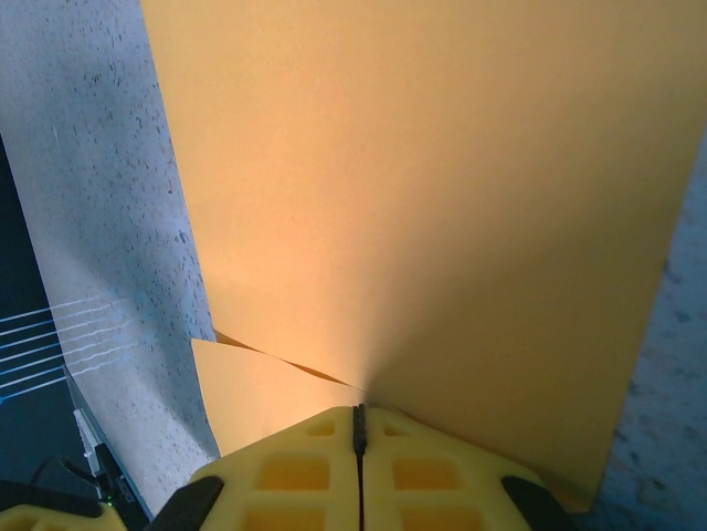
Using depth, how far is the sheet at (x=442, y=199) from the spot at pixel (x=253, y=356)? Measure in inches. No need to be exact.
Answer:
3 inches
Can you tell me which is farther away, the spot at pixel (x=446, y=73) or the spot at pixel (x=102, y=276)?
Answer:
The spot at pixel (x=102, y=276)
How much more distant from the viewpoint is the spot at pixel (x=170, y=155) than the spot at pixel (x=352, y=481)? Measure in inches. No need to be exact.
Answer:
3 inches
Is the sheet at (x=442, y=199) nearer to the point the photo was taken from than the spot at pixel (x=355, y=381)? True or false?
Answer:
True
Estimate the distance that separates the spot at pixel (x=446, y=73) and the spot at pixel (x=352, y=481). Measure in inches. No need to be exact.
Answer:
2 inches
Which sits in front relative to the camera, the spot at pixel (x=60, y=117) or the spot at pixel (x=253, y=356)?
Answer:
The spot at pixel (x=253, y=356)
